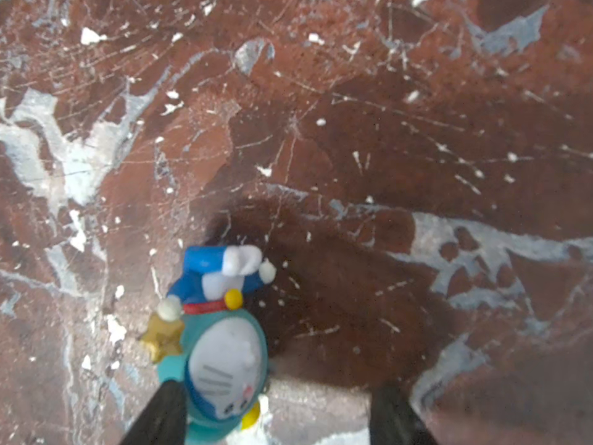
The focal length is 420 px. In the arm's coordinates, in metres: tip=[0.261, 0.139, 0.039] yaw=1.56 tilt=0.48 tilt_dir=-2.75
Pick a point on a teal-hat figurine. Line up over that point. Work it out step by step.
Teal-hat figurine: pixel (224, 353)
Spot straight below the gripper: (288, 339)
Offset right in the picture ≈ -0.012 m
Offset up in the picture ≈ 0.005 m, after correcting for the viewing angle (in raw pixels, the point is below the landing spot)
Picture right, in the arm's axes = (cos(yaw), sin(yaw)) = (cos(1.56), sin(1.56)) = (0.011, 1.000)
Picture up, in the arm's axes = (-sin(yaw), cos(yaw)) = (-1.000, 0.011)
Move = offset right * picture right + offset up * picture up = -0.012 * (0.011, 1.000) + 0.005 * (-1.000, 0.011) = (-0.005, -0.012) m
Target = tip + move = (0.261, 0.139) + (-0.005, -0.012) = (0.256, 0.127) m
Length of the move = sqrt((-0.005)^2 + (-0.012)^2) = 0.013 m
Lined up to begin with (within 0.02 m)? 0.013 < 0.02, so yes
